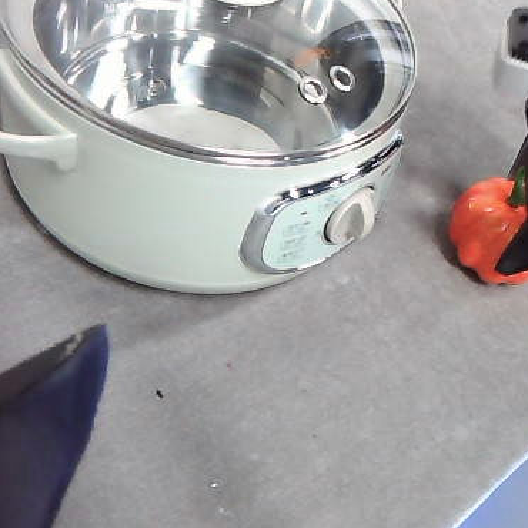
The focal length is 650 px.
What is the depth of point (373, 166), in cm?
36.2
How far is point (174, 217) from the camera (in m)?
0.335
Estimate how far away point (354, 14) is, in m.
0.452
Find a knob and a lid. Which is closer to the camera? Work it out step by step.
Knob: pixel (351, 221), depth ≈ 37.5 cm
Lid: pixel (271, 64), depth ≈ 47.9 cm
Compare the depths: 37.5 < 47.9
Closer: knob
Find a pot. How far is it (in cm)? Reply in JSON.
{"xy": [199, 72], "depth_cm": 48.8}
